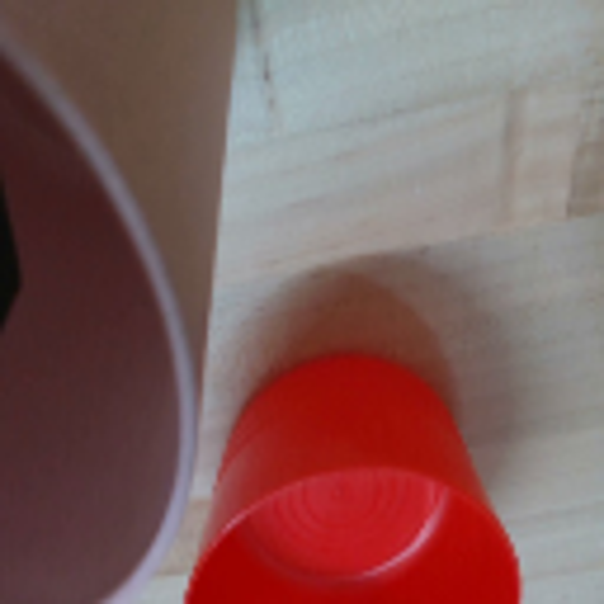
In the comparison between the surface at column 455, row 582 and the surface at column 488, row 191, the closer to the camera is the surface at column 488, row 191.
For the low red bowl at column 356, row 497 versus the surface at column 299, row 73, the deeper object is the low red bowl at column 356, row 497.
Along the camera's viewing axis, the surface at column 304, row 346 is 7.8 inches out.
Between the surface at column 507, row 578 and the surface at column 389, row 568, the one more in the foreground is the surface at column 507, row 578.
